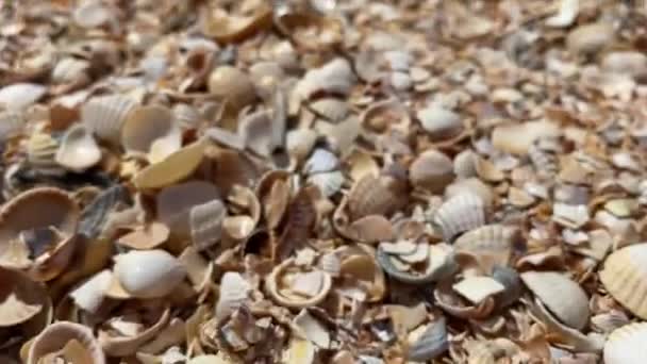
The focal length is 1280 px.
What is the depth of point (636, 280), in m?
0.403
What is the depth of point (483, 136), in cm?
47.4
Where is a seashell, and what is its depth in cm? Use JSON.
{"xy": [148, 273], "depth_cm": 39.9}
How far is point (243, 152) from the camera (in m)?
0.447
